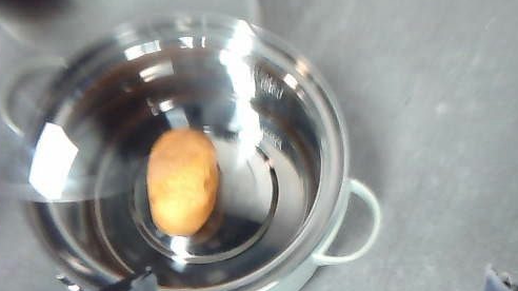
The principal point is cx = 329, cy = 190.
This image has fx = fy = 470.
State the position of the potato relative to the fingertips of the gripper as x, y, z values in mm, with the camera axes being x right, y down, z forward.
[-116, -33, 242]
